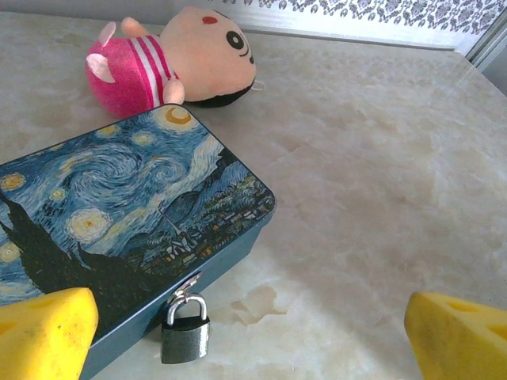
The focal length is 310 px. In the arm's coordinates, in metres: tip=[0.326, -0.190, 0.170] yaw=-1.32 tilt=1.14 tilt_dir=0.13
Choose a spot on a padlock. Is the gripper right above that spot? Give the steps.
Padlock: at (185, 336)
Going straight down, the gripper lands at: (191, 379)
Error right in the picture ≈ -0.009 m
Error up in the picture ≈ 0.021 m
Picture right, in the arm's axes = (cos(yaw), sin(yaw)) = (cos(-1.32), sin(-1.32)) = (0.248, -0.969)
Picture up, in the arm's axes = (-sin(yaw), cos(yaw)) = (0.969, 0.248)
Move = error right × picture right + error up × picture up = -0.009 × (0.248, -0.969) + 0.021 × (0.969, 0.248) = (0.018, 0.014) m
Goal = tip + move = (0.326, -0.190) + (0.018, 0.014) = (0.344, -0.176) m
Length of the move = √(0.018² + 0.014²) = 0.023 m
Lined up (within 0.02 m)? 0.023 ≥ 0.02, so no
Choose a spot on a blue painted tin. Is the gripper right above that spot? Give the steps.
Blue painted tin: at (138, 205)
Going straight down, the gripper lands at: (191, 379)
Error right in the picture ≈ -0.053 m
Error up in the picture ≈ 0.085 m
Picture right, in the arm's axes = (cos(yaw), sin(yaw)) = (cos(-1.32), sin(-1.32)) = (0.248, -0.969)
Picture up, in the arm's axes = (-sin(yaw), cos(yaw)) = (0.969, 0.248)
Move = error right × picture right + error up × picture up = -0.053 × (0.248, -0.969) + 0.085 × (0.969, 0.248) = (0.069, 0.072) m
Goal = tip + move = (0.326, -0.190) + (0.069, 0.072) = (0.395, -0.118) m
Length of the move = √(0.069² + 0.072²) = 0.100 m
Lined up (within 0.02 m)? 0.100 ≥ 0.02, so no
